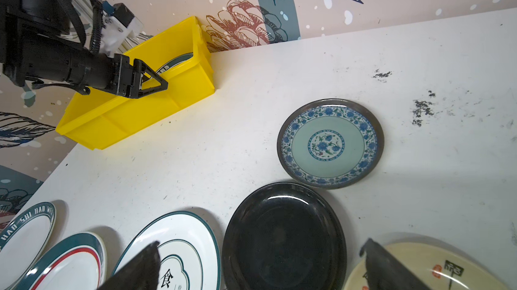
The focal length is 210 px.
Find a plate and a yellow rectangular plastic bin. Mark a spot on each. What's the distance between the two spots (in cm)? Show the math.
Plate: pixel (283, 250), depth: about 25.5 cm
Yellow rectangular plastic bin: pixel (102, 117), depth: about 45.7 cm
Gap in the image plane: about 42.0 cm
Depth gap = 45.7 - 25.5 = 20.2 cm
Total distance = sqrt(gap in the image plane^2 + depth gap^2) = sqrt(42.0^2 + 20.2^2) = 46.6 cm
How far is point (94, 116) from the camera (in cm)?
44.9
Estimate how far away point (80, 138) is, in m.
0.480
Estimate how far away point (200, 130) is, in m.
0.440
